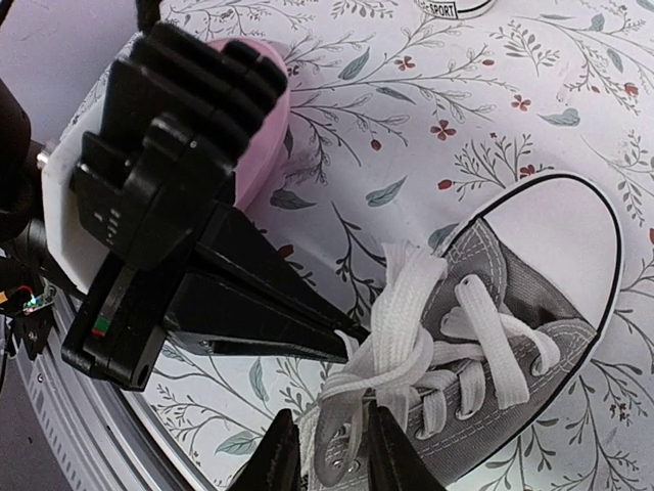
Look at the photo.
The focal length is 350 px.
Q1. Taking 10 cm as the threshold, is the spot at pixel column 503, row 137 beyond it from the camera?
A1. Yep

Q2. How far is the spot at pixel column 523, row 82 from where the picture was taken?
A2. Roughly 18.2 cm

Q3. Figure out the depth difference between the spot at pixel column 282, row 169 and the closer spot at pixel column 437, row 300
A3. Roughly 9.3 cm

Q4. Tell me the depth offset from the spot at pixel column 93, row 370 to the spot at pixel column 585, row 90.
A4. Roughly 7.8 cm

